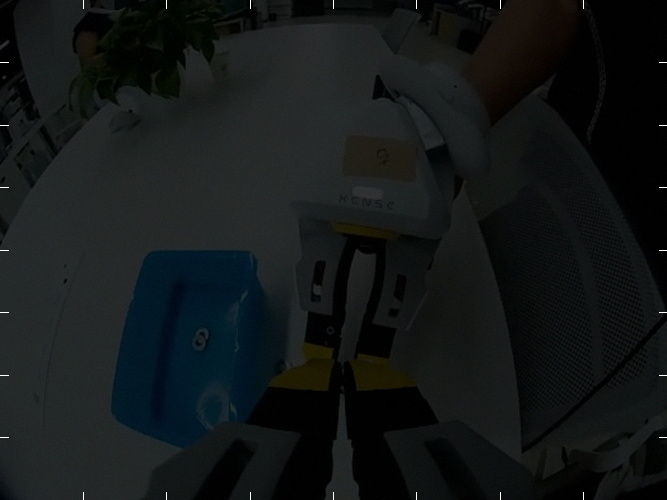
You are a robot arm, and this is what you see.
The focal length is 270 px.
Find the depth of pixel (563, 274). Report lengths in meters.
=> 0.210
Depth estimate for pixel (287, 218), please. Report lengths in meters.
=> 0.310
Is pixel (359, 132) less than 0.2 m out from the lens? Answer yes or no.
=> yes
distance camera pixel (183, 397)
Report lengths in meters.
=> 0.192
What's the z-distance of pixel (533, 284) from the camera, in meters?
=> 0.249
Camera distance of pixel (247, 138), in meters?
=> 0.413
